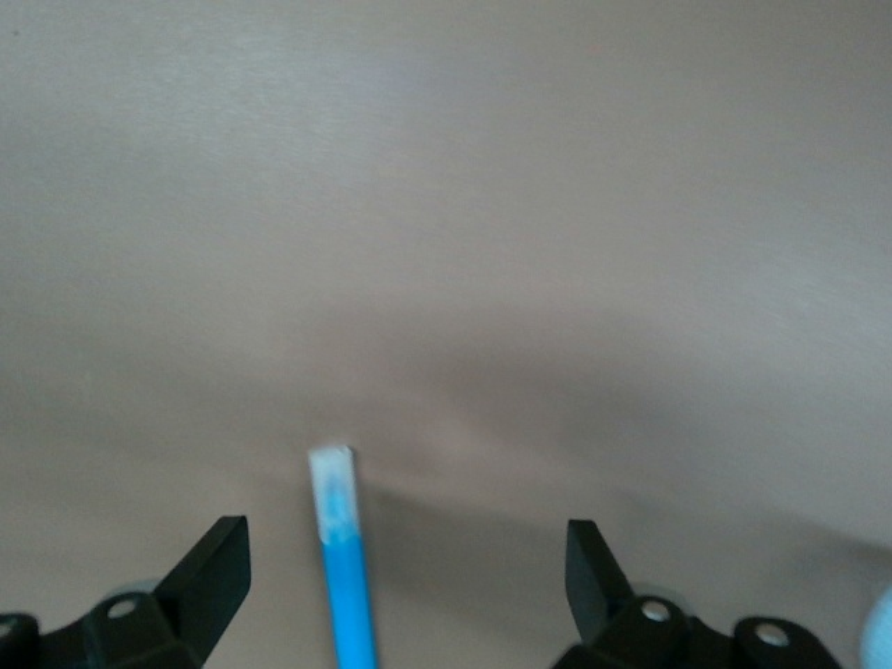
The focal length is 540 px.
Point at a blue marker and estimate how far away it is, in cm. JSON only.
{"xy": [332, 474], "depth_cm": 21.0}
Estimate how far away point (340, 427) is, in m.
0.21
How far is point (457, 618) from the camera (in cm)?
22.3
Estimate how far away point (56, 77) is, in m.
0.19
